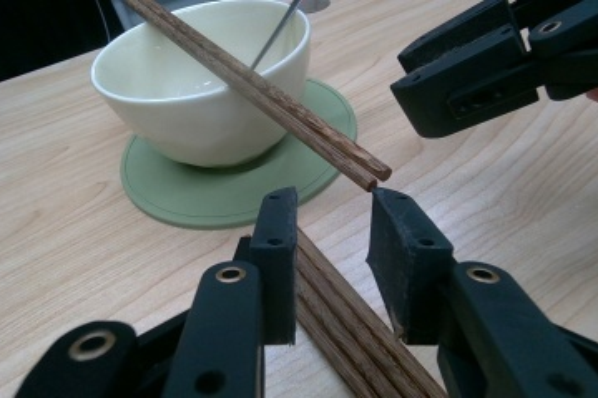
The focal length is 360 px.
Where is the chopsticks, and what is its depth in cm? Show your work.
Position in the image: (263, 88)
Edge pixels: (247, 100), (264, 78)
Size in the image = sqrt((264 - 247)^2 + (100 - 78)^2) = 28 px
True size ≈ 1.1 cm
Distance = focal length * true size / size in the image = 360 * 1.1 / 28 = 14.1 cm
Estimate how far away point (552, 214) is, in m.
0.176
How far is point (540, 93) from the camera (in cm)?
24.2
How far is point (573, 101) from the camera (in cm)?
23.1
